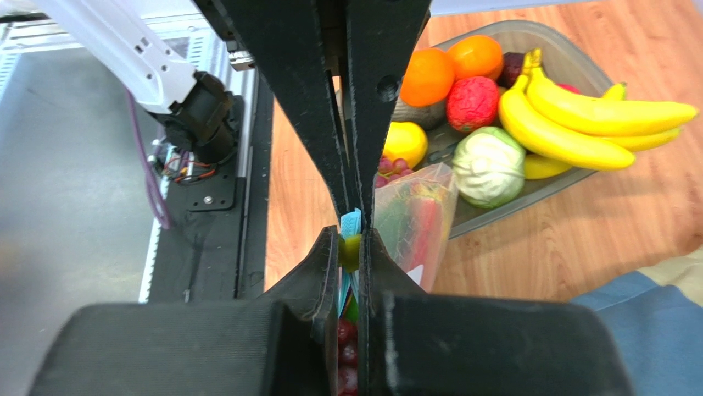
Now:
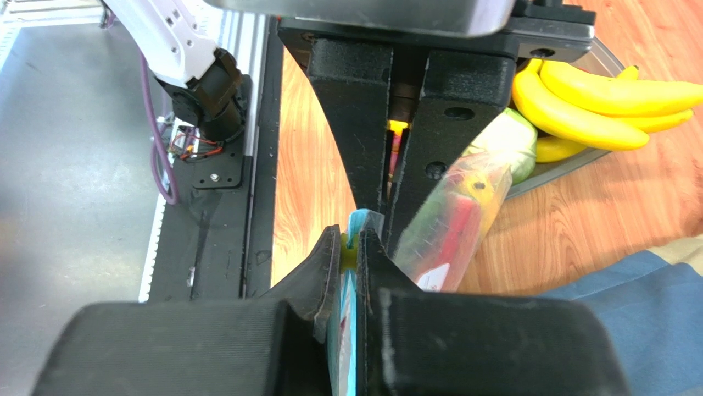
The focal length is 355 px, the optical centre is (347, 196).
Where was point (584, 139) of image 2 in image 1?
[570, 158]
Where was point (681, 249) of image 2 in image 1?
[671, 269]
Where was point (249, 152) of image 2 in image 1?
[242, 173]
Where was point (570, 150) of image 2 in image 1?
[559, 168]
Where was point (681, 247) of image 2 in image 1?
[671, 267]
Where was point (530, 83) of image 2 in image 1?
[515, 103]
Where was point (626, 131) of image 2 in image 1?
[612, 152]
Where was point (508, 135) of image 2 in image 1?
[494, 156]
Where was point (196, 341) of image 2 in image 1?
on the gripper
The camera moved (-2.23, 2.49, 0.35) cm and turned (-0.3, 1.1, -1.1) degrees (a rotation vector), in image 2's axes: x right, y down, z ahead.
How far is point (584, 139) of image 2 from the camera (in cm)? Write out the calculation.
Same point in image 1: (570, 158)
Lens distortion: small
With the camera's turn undone = (570, 158) rotated by (0.3, -1.1, 1.1) degrees = (561, 161)
Parallax in x = 561 - 584 = -23 px
Pixels from centre = 561 - 347 = 214 px
Depth = (focal length · move right - pixels from centre · move ahead) / parallax = (355 · (-2.23) - 214 · 0.35) / (-23) = (-791.65 - 74.9) / (-23) = -866.55 / (-23) = 37.7 cm
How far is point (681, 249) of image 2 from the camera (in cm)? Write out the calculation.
Same point in image 1: (671, 269)
Lens distortion: small
With the camera's turn undone = (671, 269) rotated by (0.3, -1.1, 1.1) degrees = (657, 272)
Parallax in x = 657 - 681 = -24 px
Pixels from centre = 657 - 347 = 310 px
Depth = (focal length · move right - pixels from centre · move ahead) / parallax = (355 · (-2.23) - 310 · 0.35) / (-24) = (-791.65 - 108.5) / (-24) = -900.15 / (-24) = 37.5 cm
